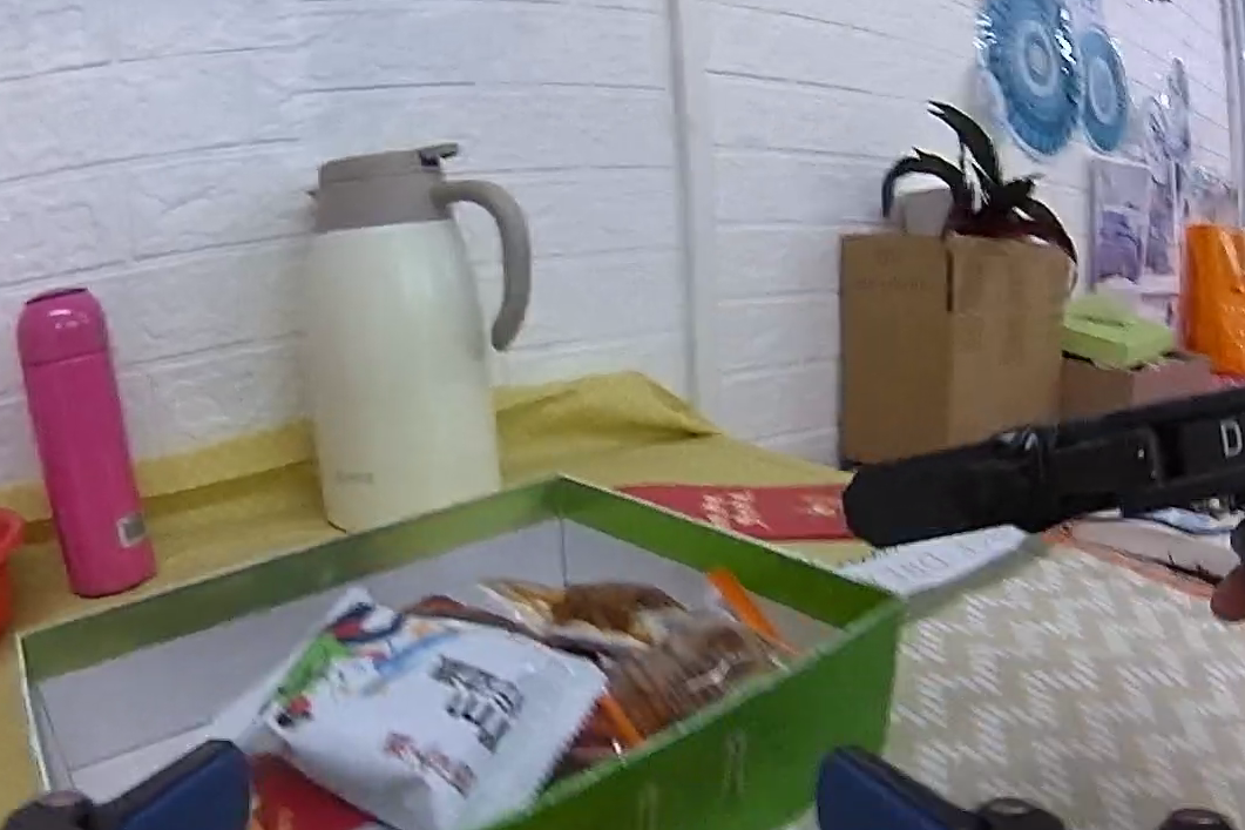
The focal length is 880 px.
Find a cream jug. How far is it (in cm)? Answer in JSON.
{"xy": [401, 366], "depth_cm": 56.2}
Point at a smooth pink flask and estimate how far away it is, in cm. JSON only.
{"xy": [85, 442], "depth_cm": 49.7}
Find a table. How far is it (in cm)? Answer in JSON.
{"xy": [1042, 650], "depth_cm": 37.8}
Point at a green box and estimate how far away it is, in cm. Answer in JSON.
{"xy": [633, 812], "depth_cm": 23.1}
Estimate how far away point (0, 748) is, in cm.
35.2
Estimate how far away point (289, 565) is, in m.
0.375
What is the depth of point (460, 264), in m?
0.571
